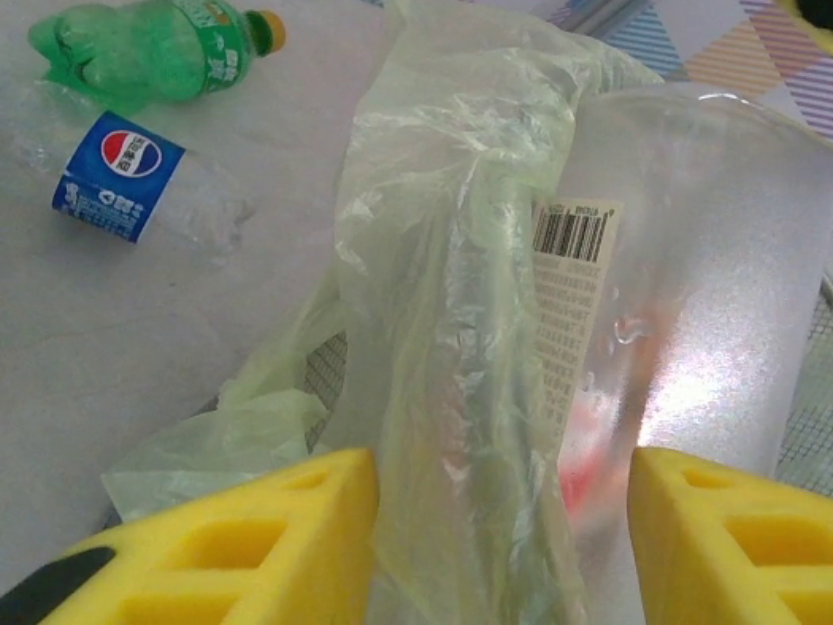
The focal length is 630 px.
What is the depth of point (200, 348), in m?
0.349
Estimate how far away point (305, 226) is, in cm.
44.1
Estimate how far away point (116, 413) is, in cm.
30.5
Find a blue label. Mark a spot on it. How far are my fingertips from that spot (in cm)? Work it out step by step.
Where the fingertips would meet: pixel (503, 482), depth: about 9.3 cm
Blue label: pixel (121, 165), depth: about 30.3 cm
Forward = object depth - fingertip depth = 30.3 - 9.3 = 21.0 cm
Right of the fingertips: about -18.6 cm
Down from the fingertips: about -7.5 cm
Total distance = sqrt(forward^2 + right^2 + down^2) = sqrt(21.0^2 + (-18.6)^2 + (-7.5)^2) = 29.0 cm
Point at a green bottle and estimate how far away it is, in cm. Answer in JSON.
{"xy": [175, 46], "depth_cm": 36.0}
